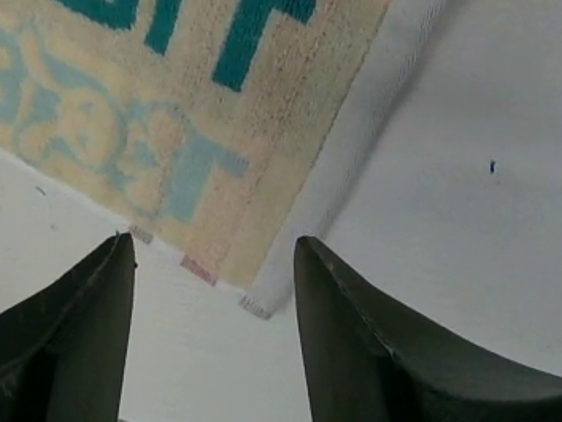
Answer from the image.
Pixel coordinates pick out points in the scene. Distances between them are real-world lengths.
spatial distance pixel column 485, row 192 to pixel column 500, row 295: 38 mm
nearer of pixel column 318, row 343 and pixel column 153, row 283: pixel column 318, row 343
depth at pixel column 546, row 202: 193 mm
additional distance pixel column 500, row 295 beyond pixel column 346, row 372: 120 mm
lens-to-pixel column 48, row 102 distance: 239 mm
pixel column 318, row 343–pixel column 48, row 102 distance: 170 mm
direct distance pixel column 546, row 202–pixel column 153, row 283: 155 mm
range to pixel column 485, row 192: 198 mm
